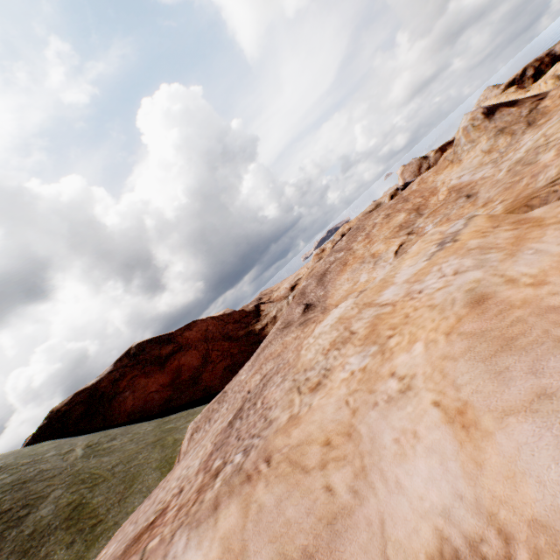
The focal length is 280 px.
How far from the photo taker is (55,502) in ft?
37.2

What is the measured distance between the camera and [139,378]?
24.1m

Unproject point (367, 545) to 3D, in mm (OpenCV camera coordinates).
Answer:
(917, 2769, 2920)

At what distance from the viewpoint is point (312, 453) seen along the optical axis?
14.6ft

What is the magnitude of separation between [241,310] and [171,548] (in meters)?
32.2

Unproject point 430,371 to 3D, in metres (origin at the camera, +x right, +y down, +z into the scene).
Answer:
(2.18, 1.33, 4.07)

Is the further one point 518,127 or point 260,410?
point 518,127

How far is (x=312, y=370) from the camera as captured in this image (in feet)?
23.4

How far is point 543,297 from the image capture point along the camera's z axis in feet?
12.5

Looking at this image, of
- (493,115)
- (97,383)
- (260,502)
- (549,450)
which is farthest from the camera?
(97,383)

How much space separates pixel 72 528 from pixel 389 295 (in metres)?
13.4

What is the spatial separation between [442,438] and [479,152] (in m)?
21.1

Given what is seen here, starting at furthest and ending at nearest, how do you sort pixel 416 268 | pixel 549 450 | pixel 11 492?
pixel 11 492 > pixel 416 268 > pixel 549 450

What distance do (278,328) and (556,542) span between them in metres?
14.5

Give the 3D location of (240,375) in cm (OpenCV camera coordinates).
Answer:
(-191, 460, 1344)

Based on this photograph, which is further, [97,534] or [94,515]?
[94,515]

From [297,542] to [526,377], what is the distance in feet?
10.7

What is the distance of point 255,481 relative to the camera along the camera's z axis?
4660 mm

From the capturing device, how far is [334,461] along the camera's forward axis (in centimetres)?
406

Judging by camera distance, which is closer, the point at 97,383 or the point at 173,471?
the point at 173,471

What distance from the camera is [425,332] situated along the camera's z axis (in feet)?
16.3

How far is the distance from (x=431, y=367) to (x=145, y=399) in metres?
24.5

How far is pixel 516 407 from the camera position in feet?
9.41
